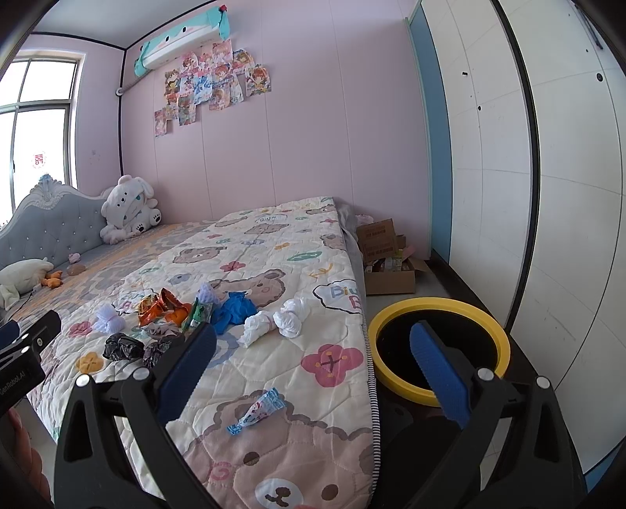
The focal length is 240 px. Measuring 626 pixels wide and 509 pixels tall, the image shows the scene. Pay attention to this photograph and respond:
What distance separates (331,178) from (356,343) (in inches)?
61.31

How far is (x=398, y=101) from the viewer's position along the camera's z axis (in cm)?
145.6

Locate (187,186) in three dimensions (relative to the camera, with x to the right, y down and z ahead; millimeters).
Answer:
(-1154, -608, 1905)

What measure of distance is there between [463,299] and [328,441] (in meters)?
1.308

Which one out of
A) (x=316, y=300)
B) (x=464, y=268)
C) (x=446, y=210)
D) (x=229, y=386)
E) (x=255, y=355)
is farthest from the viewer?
(x=446, y=210)

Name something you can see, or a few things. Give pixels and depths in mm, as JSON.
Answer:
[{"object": "cardboard box", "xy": [385, 258], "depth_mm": 1707}, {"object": "yellow-rimmed bin", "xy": [400, 346], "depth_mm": 475}, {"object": "small blue-and-white candy wrapper", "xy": [256, 410], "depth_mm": 215}]

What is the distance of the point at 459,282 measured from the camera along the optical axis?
123.5 cm

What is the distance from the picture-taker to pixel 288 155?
5.639 feet

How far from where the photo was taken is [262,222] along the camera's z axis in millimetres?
1406

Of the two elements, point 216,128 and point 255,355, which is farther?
point 216,128

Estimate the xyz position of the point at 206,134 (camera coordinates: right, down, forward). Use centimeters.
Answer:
(-92.2, -101.6, 172.3)

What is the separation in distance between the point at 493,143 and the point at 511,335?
0.811 metres

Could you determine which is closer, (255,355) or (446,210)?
(255,355)

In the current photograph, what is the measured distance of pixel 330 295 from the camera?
0.501 metres

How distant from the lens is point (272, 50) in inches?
55.35

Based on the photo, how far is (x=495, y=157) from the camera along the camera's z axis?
0.749 meters

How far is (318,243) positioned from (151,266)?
694mm

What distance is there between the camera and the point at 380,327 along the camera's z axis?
429mm
